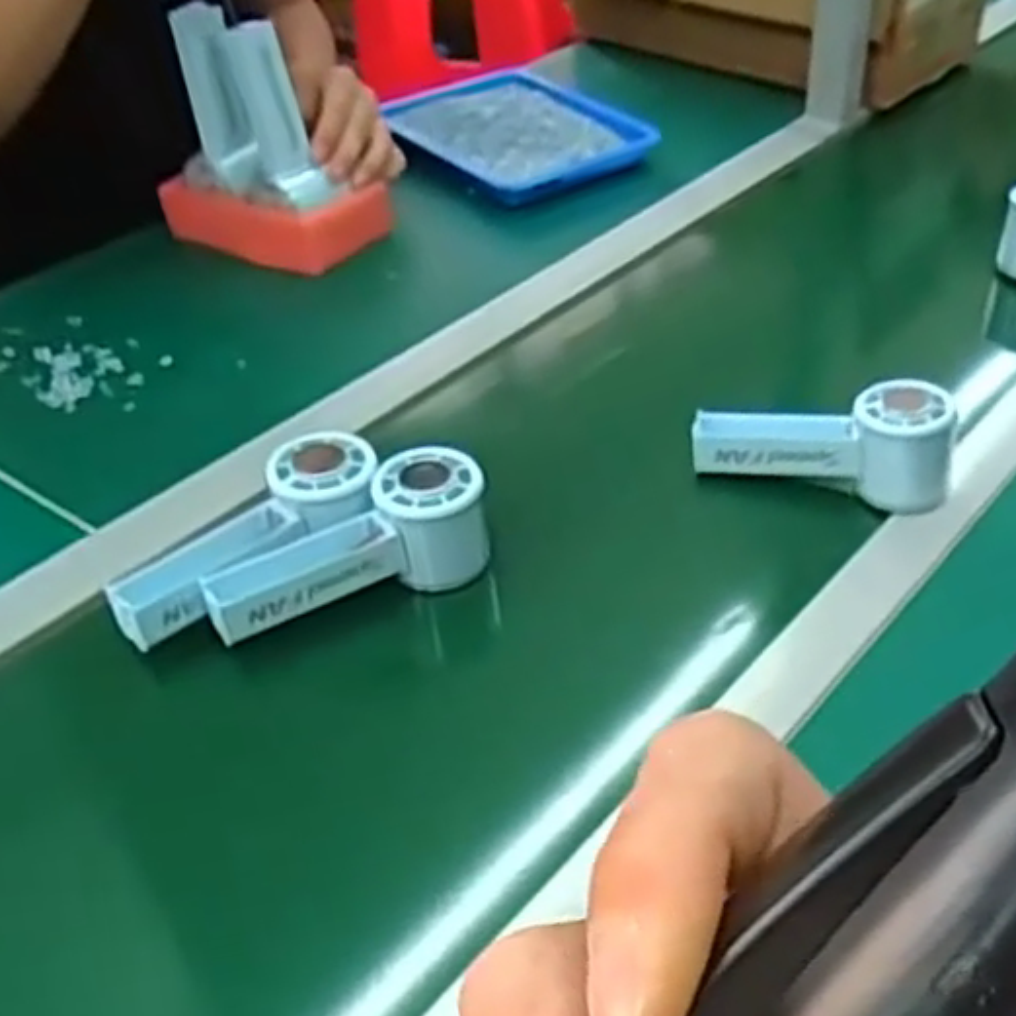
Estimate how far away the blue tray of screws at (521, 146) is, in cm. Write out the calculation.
Edge pixels: (382, 113), (660, 139)
True size ≈ 24.6 cm
Size in pixels = √((660 - 382)² + (139 - 113)²) = 279 px
Focal length ≈ 1220 px
Depth = focal length · true size / size in pixels = 1220 · 24.6 / 279 = 107.6 cm
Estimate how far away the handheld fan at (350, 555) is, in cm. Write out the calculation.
Edge pixels: (202, 581), (484, 510)
True size ≈ 15.3 cm
Size in pixels = √((484 - 202)² + (581 - 510)²) = 291 px
Depth = focal length · true size / size in pixels = 1220 · 15.3 / 291 = 64.1 cm
